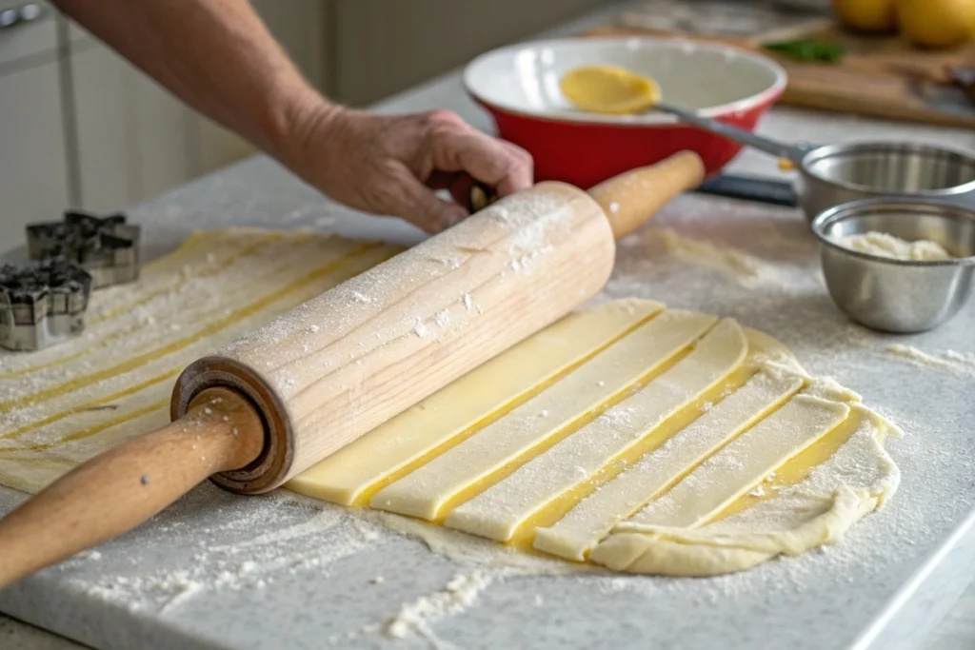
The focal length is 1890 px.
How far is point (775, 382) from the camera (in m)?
0.987
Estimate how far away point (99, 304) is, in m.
1.085
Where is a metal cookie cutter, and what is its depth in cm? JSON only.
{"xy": [89, 246], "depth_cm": 110.3}
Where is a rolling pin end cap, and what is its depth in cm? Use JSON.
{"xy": [260, 403], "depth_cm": 87.7}
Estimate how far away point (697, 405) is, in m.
0.967
